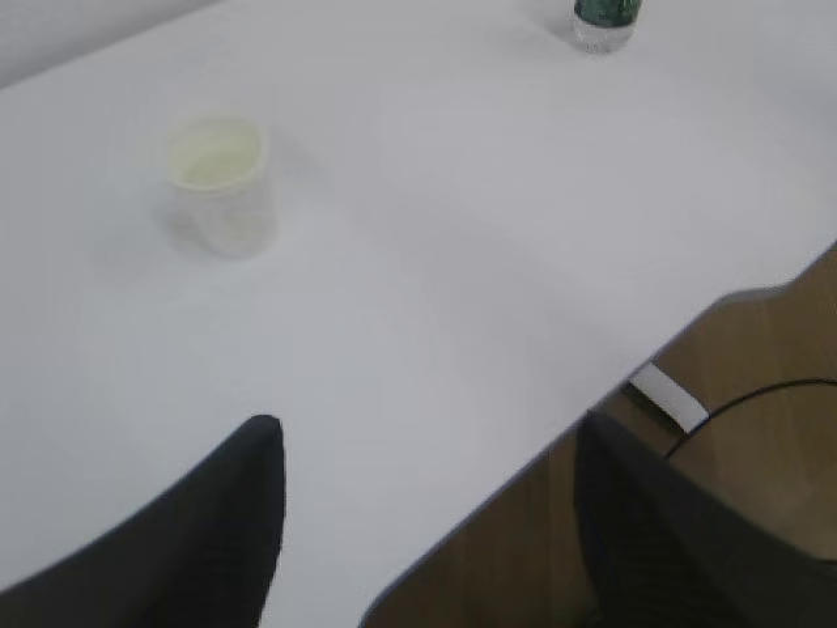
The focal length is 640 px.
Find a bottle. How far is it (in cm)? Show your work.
Location: (603, 22)
Edge pixels: (573, 26), (633, 26)
Size in the image = 633 - 573 = 60 px
Real size: about 5.3 cm
Depth = focal length * real size / size in the image = 640 * 5.3 / 60 = 56.5 cm
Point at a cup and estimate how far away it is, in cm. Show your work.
Location: (219, 173)
Edge pixels: (213, 118), (229, 256)
Size in the image = sqrt((229 - 213)^2 + (256 - 118)^2) = 139 px
Real size: about 9.5 cm
Depth = focal length * real size / size in the image = 640 * 9.5 / 139 = 43.7 cm
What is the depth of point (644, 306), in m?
0.446
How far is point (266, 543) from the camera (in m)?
0.104
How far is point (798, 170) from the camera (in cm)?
51.6
